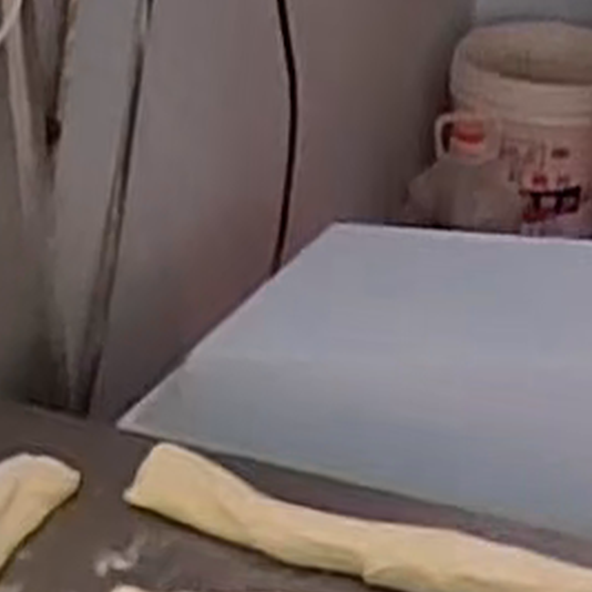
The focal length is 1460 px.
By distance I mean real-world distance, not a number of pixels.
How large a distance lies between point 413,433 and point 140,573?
0.383m

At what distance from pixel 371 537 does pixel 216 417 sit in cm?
35.5

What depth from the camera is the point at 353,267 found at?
50.84 inches

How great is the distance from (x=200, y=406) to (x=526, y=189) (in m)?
1.085

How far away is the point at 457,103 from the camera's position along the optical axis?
212.2 centimetres

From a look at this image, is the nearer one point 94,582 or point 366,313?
point 94,582

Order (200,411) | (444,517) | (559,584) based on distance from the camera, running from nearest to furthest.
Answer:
(559,584)
(444,517)
(200,411)

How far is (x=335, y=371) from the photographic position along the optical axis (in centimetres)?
126.9

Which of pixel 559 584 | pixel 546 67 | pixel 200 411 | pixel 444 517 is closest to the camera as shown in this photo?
pixel 559 584

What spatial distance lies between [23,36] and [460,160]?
99.5 cm

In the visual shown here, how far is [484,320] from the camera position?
1.296m

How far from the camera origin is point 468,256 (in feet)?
4.261

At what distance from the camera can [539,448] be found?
50.35 inches

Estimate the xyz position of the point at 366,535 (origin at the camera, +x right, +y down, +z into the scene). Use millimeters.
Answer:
(46, 155, 932)

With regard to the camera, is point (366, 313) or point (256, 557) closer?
point (256, 557)

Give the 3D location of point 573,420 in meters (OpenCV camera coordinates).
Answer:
(0.244, 0.109, 1.271)

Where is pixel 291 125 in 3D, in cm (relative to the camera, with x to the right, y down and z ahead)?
(-0.6, -25.9, 226.0)

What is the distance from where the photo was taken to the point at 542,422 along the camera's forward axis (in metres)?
1.272

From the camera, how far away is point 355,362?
4.200 feet

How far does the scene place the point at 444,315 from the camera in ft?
4.247

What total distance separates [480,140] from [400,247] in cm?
76.9

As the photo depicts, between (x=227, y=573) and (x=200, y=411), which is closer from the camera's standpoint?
(x=227, y=573)

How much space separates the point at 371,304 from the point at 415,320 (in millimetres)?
42
